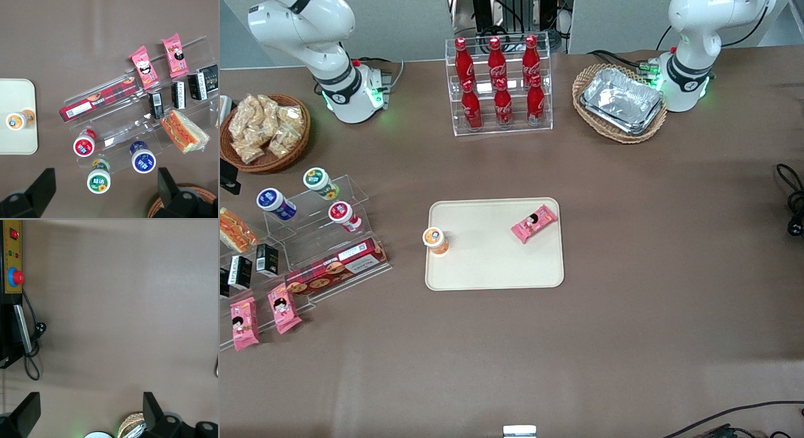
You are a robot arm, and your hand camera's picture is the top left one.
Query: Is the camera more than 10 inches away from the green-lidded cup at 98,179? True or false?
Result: True
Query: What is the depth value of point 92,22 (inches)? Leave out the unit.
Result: 22.6
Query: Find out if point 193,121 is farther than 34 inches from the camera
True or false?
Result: False
